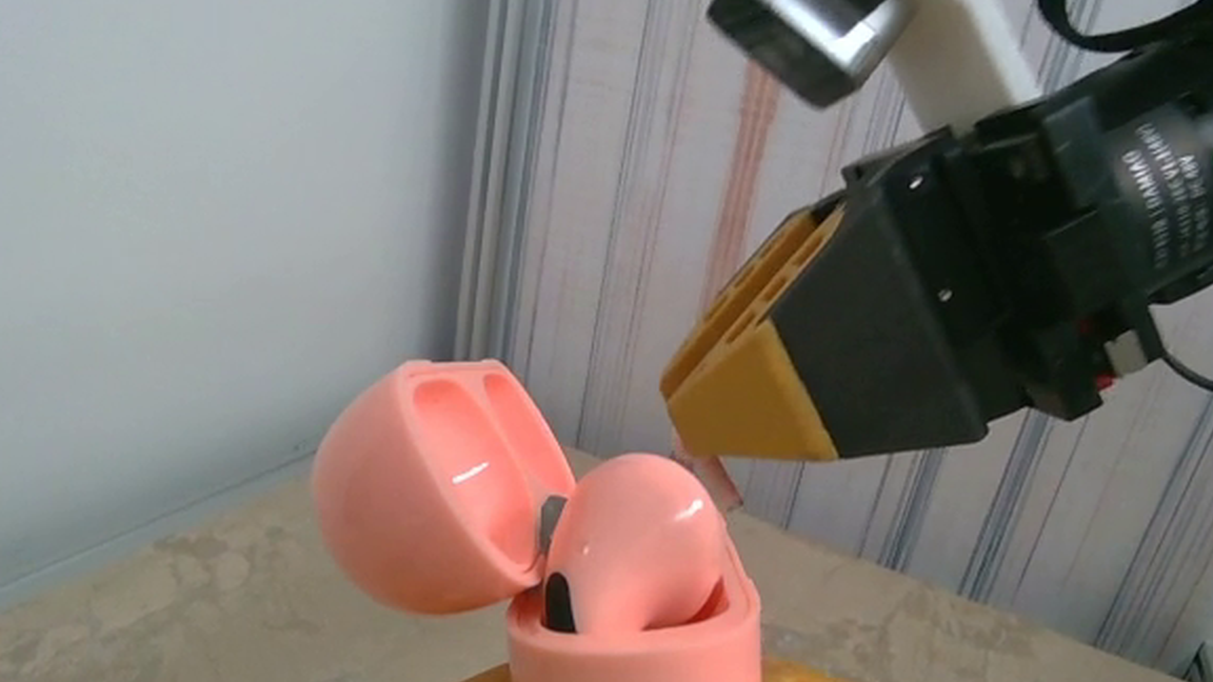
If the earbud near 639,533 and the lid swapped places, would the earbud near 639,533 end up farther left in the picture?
Yes.
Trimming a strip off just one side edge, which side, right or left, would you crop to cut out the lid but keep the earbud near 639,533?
Left.
